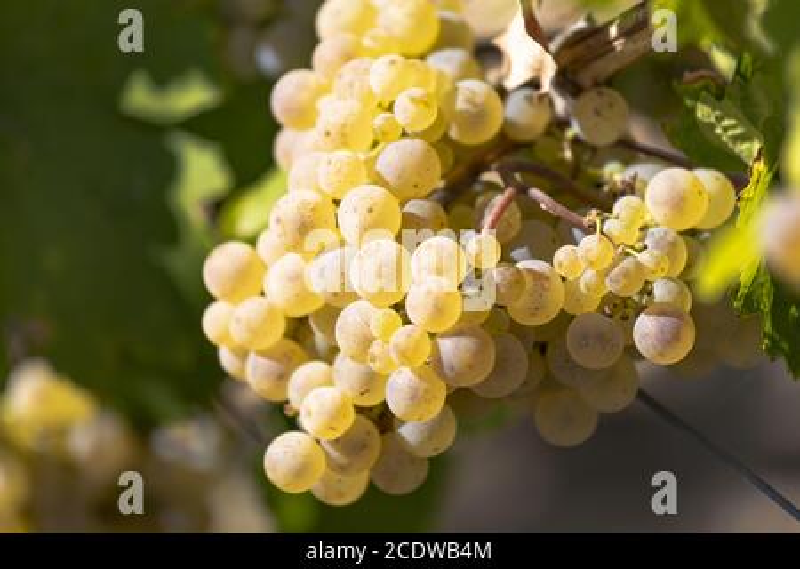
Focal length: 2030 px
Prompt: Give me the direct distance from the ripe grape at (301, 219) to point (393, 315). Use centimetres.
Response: 3.3 centimetres

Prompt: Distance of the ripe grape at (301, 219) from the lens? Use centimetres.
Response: 43.6 centimetres

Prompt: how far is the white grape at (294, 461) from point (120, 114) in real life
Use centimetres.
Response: 20.5 centimetres

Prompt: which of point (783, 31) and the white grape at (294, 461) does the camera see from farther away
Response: the white grape at (294, 461)

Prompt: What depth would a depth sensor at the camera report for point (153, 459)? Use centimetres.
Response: 64.6 centimetres

